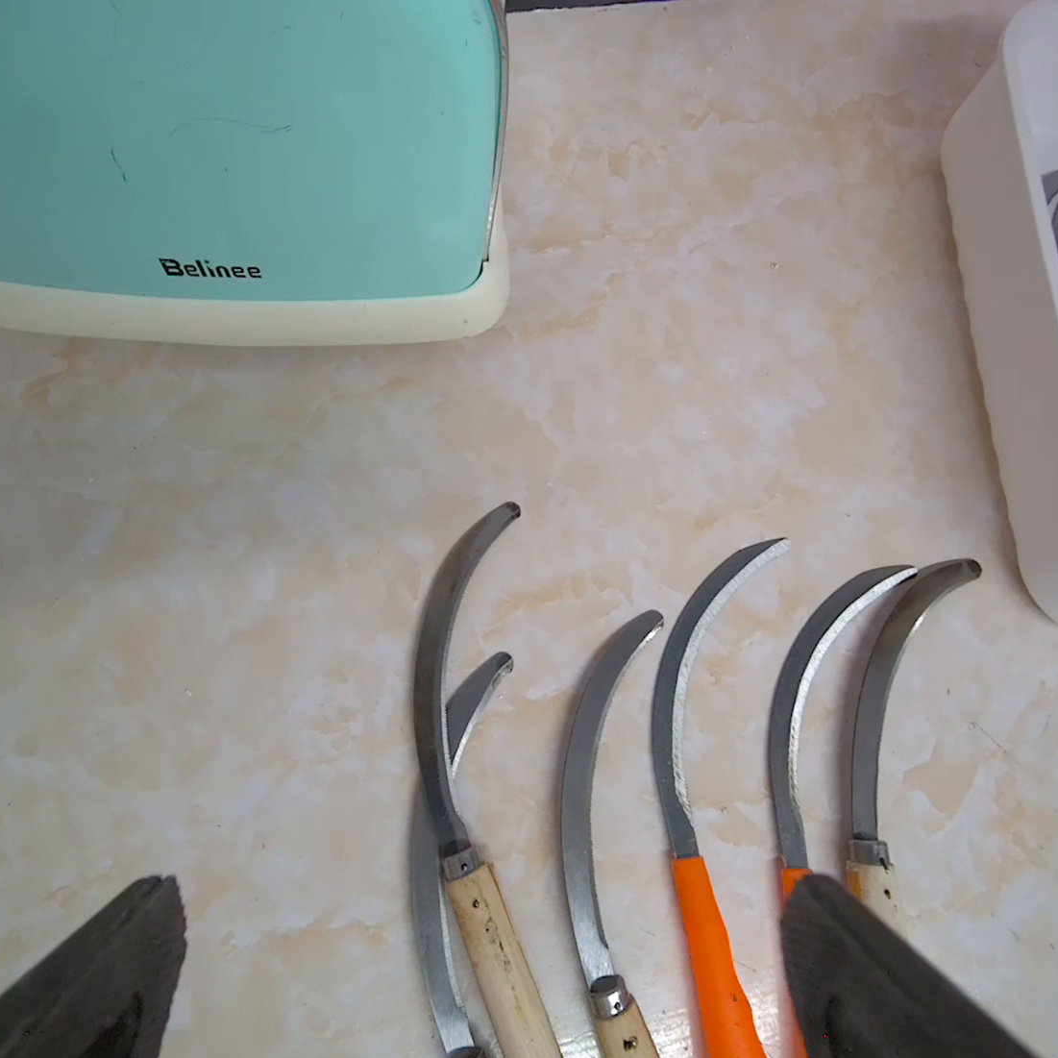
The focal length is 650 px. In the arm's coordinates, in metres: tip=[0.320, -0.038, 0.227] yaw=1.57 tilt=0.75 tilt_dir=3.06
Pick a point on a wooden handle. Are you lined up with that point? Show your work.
Wooden handle: pixel (503, 974)
Spot straight below the gripper: (440, 803)
Error right in the image ≈ 0.026 m
Error up in the image ≈ -0.062 m
Image right, in the arm's axes = (cos(yaw), sin(yaw)) = (cos(1.57), sin(1.57)) = (0.001, 1.000)
Image up, in the arm's axes = (-sin(yaw), cos(yaw)) = (-1.000, 0.001)
Move = error right × image right + error up × image up = 0.026 × (0.001, 1.000) + (-0.062) × (-1.000, 0.001) = (0.062, 0.026) m
Target = tip + move = (0.320, -0.038) + (0.062, 0.026) = (0.382, -0.012) m
Length of the move = √(0.062² + 0.026²) = 0.067 m
Lined up (within 0.02 m)? 0.067 ≥ 0.02, so no
